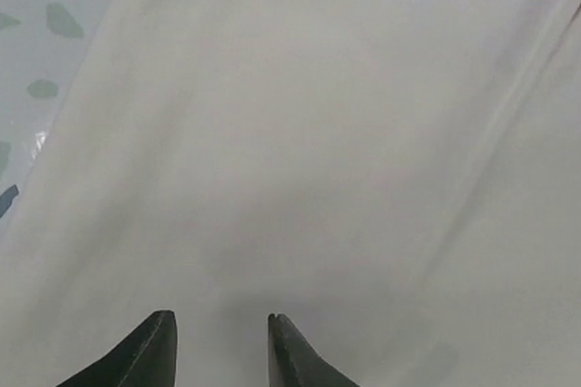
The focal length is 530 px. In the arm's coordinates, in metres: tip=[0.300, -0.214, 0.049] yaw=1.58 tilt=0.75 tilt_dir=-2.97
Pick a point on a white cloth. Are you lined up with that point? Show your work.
White cloth: pixel (299, 87)
Going straight down, the gripper lands at: (242, 293)
Gap right in the image ≈ 0.020 m
Gap up in the image ≈ 0.072 m
Image right, in the arm's axes = (cos(yaw), sin(yaw)) = (cos(1.58), sin(1.58)) = (-0.009, 1.000)
Image up, in the arm's axes = (-sin(yaw), cos(yaw)) = (-1.000, -0.009)
Move = gap right · image right + gap up · image up = 0.020 · (-0.009, 1.000) + 0.072 · (-1.000, -0.009) = (-0.072, 0.019) m
New position = tip + move = (0.300, -0.214) + (-0.072, 0.019) = (0.228, -0.195) m
Length of the move = √((-0.072)² + 0.019²) = 0.074 m
Lined up (within 0.02 m)? 0.074 ≥ 0.02, so no
